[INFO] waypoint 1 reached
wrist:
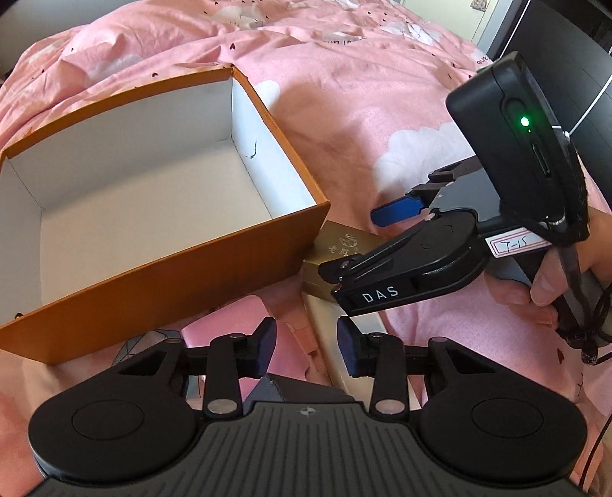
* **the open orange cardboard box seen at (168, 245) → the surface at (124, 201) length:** 83 mm.
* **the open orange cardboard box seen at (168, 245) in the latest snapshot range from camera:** 255 mm.
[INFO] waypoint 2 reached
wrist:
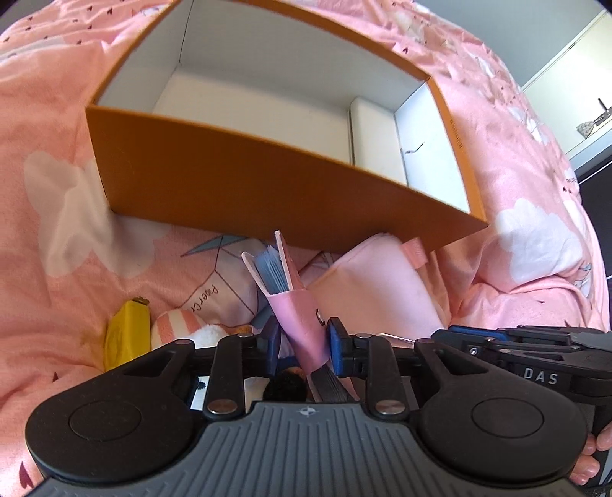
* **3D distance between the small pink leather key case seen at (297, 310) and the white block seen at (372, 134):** 233 mm.
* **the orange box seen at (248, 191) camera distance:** 157 mm.
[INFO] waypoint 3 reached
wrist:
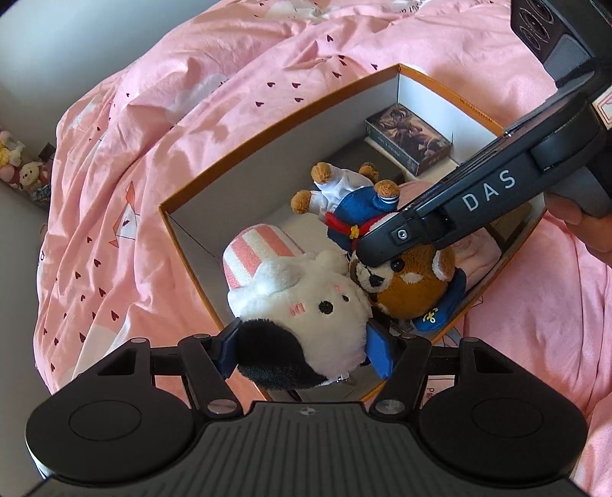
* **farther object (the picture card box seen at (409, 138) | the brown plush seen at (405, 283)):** The picture card box.
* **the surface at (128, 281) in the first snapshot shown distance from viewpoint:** 140 mm.
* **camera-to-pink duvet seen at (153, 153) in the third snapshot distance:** 380 mm.
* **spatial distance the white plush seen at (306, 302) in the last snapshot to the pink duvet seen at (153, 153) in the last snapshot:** 393 mm.
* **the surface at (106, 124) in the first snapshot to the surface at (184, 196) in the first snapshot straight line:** 122 mm.
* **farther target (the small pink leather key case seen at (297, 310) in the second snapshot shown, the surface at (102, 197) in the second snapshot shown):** The surface at (102, 197) in the second snapshot shown.
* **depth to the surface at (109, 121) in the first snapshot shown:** 213 mm.
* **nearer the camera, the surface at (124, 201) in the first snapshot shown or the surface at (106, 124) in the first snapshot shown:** The surface at (106, 124) in the first snapshot shown.
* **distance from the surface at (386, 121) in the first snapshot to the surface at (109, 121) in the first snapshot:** 277 mm.
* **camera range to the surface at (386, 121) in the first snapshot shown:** 250 mm.
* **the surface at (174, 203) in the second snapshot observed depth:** 167 mm.
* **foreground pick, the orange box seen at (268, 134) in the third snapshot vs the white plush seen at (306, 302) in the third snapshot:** The white plush.
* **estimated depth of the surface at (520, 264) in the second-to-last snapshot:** 248 mm.
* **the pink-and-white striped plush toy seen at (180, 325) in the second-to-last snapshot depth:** 157 mm.
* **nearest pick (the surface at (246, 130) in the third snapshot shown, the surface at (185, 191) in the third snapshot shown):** The surface at (185, 191) in the third snapshot shown.
